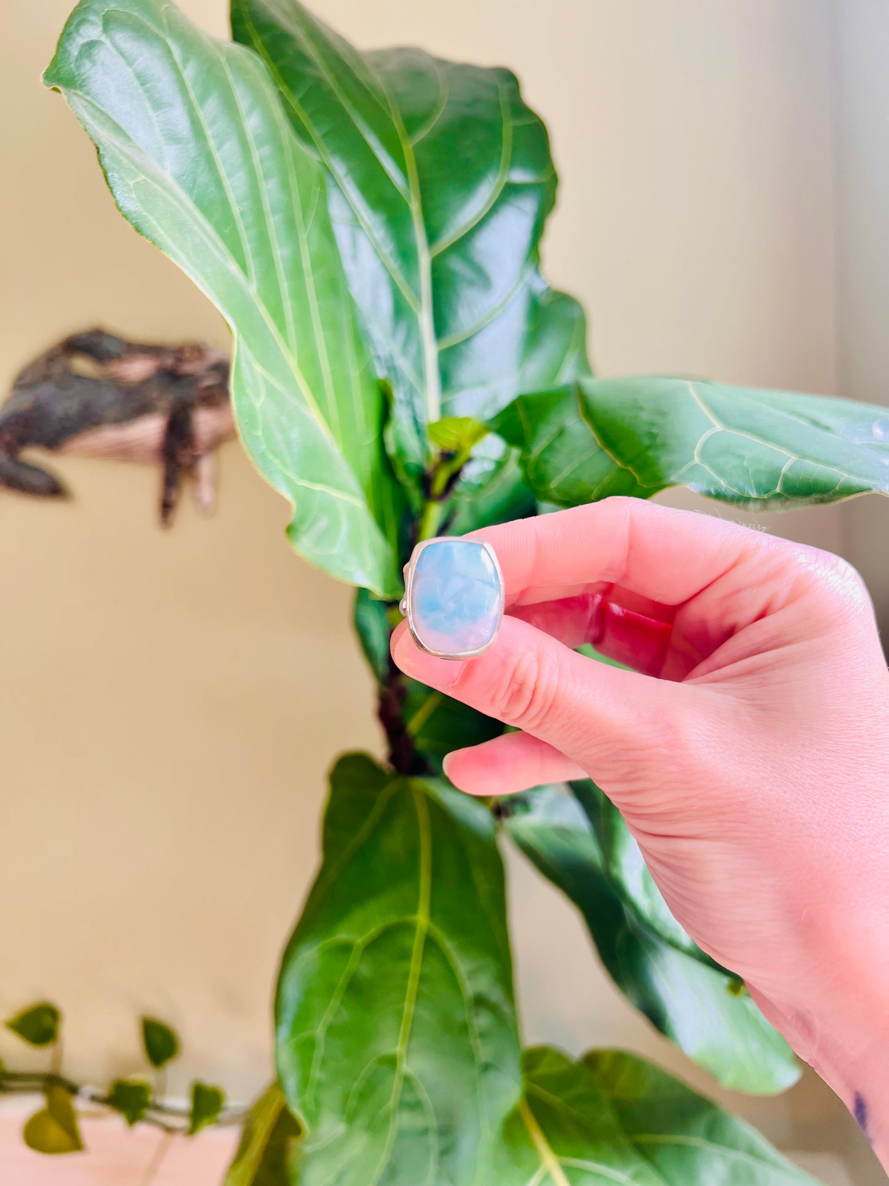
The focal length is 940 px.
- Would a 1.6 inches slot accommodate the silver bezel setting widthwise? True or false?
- true
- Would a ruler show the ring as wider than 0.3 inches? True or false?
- true
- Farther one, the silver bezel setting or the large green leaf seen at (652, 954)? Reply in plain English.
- The large green leaf, by depth.
